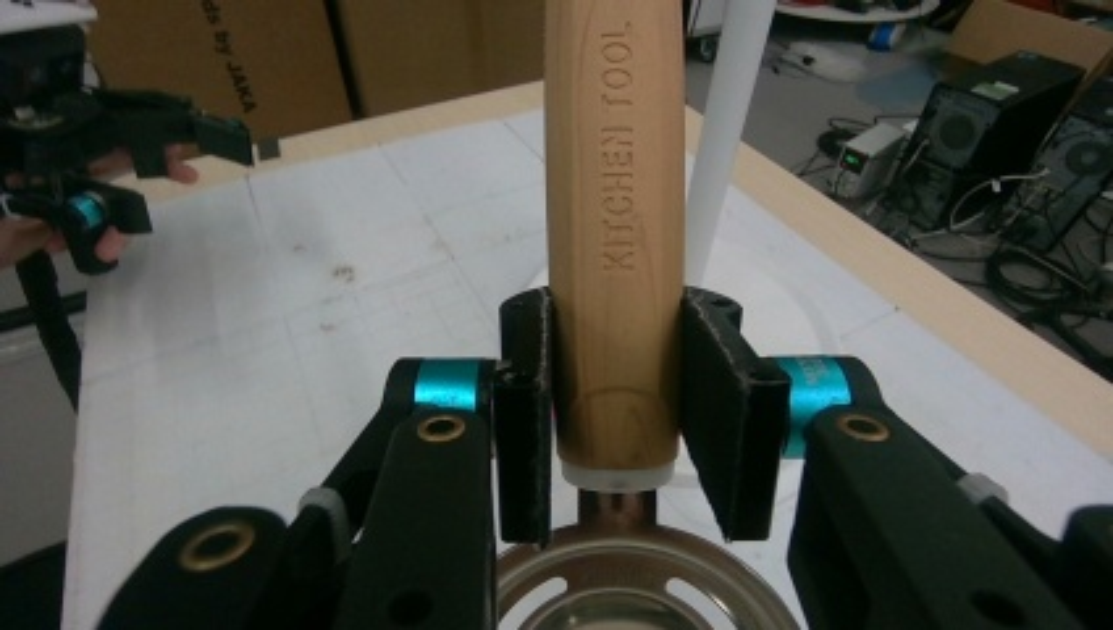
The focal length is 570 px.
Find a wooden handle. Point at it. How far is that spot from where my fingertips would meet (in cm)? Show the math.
Where the fingertips would meet: pixel (601, 347), depth ≈ 11.2 cm
Wooden handle: pixel (612, 38), depth ≈ 9.1 cm
Forward = object depth - fingertip depth = 9.1 - 11.2 = -2.1 cm
Right of the fingertips ≈ 0.0 cm
Down from the fingertips ≈ -5.1 cm
Distance = sqrt(forward^2 + right^2 + down^2) = sqrt((-2.1)^2 + 0.0^2 + (-5.1)^2) = 5.5 cm
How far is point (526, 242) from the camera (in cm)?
45.2
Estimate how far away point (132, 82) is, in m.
1.541
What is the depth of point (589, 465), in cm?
9.7
